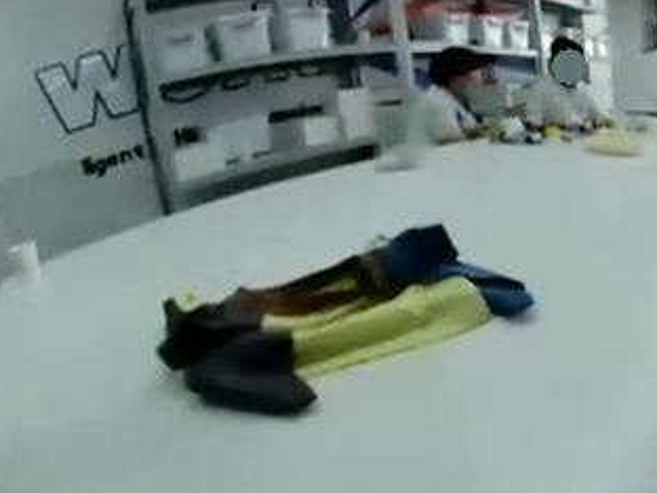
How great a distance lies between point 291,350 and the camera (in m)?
0.35

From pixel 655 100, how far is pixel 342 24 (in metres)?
3.43

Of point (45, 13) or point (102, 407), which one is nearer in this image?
point (102, 407)

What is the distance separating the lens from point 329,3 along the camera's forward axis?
296.0 cm

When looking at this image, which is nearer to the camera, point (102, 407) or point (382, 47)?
point (102, 407)

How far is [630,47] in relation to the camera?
393.5 cm

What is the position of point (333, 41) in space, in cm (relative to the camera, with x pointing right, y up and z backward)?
(2.3, 150.8, -303.6)

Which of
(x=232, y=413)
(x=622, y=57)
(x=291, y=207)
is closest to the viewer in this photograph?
(x=232, y=413)

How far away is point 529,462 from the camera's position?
22.0 cm

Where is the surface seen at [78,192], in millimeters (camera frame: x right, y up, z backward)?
(-817, 202, -1308)

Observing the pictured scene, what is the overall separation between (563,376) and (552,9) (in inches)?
180.02

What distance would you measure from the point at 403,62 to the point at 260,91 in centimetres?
94.8

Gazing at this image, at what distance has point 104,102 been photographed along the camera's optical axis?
2.37 meters

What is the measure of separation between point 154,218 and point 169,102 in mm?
729

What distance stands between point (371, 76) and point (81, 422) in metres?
3.20

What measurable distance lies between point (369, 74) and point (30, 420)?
10.503 ft

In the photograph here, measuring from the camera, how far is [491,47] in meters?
2.94

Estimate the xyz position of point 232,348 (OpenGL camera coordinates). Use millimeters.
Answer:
(-77, -80, -345)

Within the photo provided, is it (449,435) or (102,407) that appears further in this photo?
(102,407)

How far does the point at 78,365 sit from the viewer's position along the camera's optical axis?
42.5cm

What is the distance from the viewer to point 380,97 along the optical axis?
2807 mm

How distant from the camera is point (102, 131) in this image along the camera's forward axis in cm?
239.3

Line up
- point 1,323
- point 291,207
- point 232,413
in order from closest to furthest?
1. point 232,413
2. point 1,323
3. point 291,207
